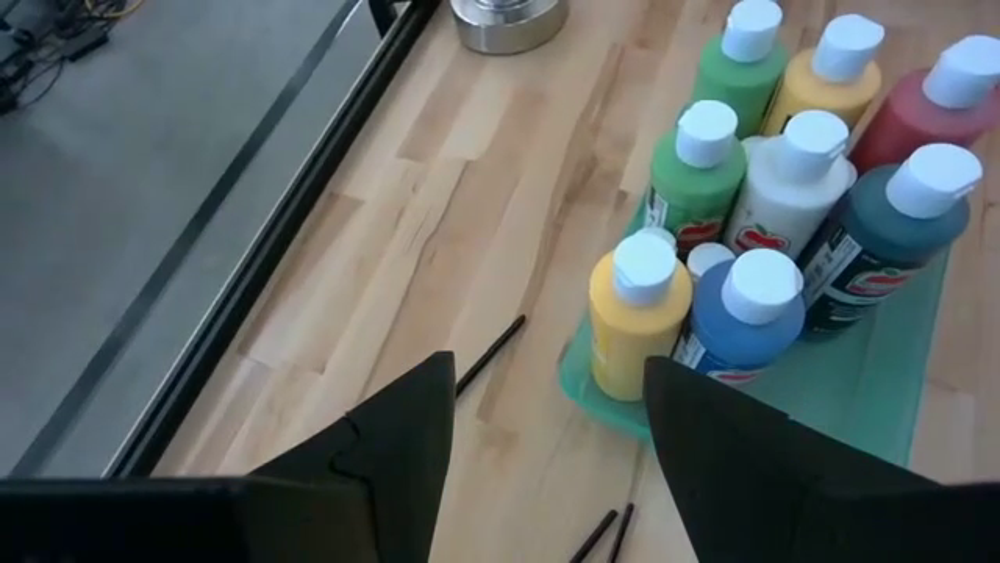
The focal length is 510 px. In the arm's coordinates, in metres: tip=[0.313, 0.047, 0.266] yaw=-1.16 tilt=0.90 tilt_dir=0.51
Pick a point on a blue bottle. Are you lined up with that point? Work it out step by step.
Blue bottle: pixel (753, 313)
Spot straight below the gripper: (573, 520)
Error right in the image: about 0.083 m
Error up in the image: about 0.061 m
Image right, in the arm's axes = (cos(yaw), sin(yaw)) = (cos(-1.16), sin(-1.16)) = (0.399, -0.917)
Image up, in the arm's axes = (-sin(yaw), cos(yaw)) = (0.917, 0.399)
Move = error right * image right + error up * image up = 0.083 * (0.399, -0.917) + 0.061 * (0.917, 0.399) = (0.089, -0.052) m
Goal = tip + move = (0.313, 0.047) + (0.089, -0.052) = (0.402, -0.005) m
Distance to move = sqrt(0.089^2 + (-0.052)^2) = 0.103 m
Lined up (within 0.02 m)? 0.103 >= 0.02, so no
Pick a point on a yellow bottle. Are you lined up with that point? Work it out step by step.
Yellow bottle: pixel (639, 319)
Spot straight below the gripper: (573, 520)
Error right in the image: about 0.038 m
Error up in the image: about 0.071 m
Image right, in the arm's axes = (cos(yaw), sin(yaw)) = (cos(-1.16), sin(-1.16)) = (0.399, -0.917)
Image up, in the arm's axes = (-sin(yaw), cos(yaw)) = (0.917, 0.399)
Move = error right * image right + error up * image up = 0.038 * (0.399, -0.917) + 0.071 * (0.917, 0.399) = (0.080, -0.007) m
Goal = tip + move = (0.313, 0.047) + (0.080, -0.007) = (0.393, 0.040) m
Distance to move = sqrt(0.080^2 + (-0.007)^2) = 0.080 m
Lined up (within 0.02 m)? 0.080 >= 0.02, so no
